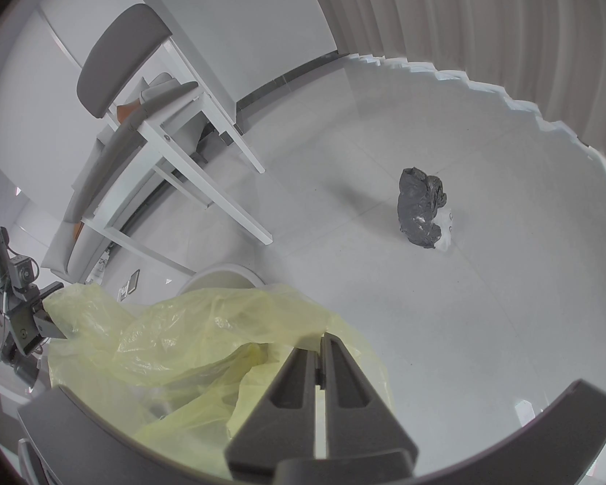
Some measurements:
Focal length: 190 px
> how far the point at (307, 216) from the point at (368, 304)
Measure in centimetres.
29.9 cm
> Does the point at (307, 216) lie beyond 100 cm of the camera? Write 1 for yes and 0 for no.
0
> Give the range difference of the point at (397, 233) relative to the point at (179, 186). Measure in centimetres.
-32.2 cm
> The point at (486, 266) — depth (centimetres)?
27.8 cm
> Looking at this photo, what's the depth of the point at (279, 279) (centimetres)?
48.6 cm
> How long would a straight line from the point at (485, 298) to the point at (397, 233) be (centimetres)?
23.4 cm
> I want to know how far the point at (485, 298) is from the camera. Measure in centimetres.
25.7 cm
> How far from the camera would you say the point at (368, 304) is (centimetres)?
36.5 cm
